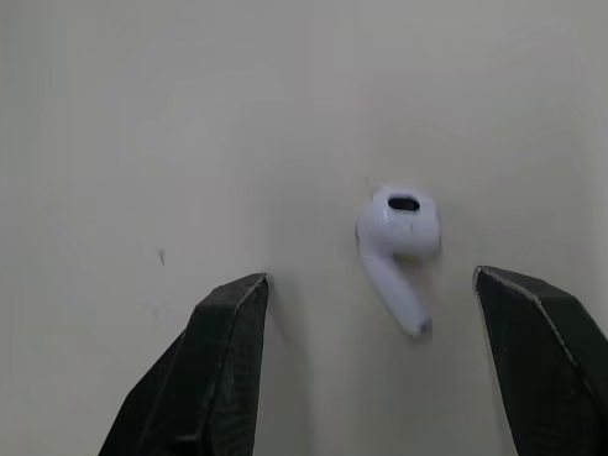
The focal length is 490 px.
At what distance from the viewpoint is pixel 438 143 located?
0.332 ft

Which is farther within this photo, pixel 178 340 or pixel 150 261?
pixel 150 261

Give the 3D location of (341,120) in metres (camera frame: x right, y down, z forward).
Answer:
(0.008, -0.023, 0.104)

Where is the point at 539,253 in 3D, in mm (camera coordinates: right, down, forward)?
(50, 5, 98)

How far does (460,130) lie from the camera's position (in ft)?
0.332

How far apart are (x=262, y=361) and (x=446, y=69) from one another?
2.92 inches

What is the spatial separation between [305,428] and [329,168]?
56 millimetres

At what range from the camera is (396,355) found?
10.0 centimetres

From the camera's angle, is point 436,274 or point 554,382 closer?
point 554,382

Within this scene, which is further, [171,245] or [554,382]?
[171,245]

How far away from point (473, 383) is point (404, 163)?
0.159ft

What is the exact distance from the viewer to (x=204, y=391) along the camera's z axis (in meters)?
0.065

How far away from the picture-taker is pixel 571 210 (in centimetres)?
9.9

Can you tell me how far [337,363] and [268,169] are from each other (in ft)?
0.146

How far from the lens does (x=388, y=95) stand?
0.103 m

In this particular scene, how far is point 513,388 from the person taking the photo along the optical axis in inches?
3.15

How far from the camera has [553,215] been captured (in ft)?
0.323

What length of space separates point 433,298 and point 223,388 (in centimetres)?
5.1

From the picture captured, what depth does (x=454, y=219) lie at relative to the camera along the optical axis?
3.94 inches

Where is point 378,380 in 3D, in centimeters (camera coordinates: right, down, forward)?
(1.6, 3.2, 10.1)

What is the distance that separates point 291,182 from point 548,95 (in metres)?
0.058
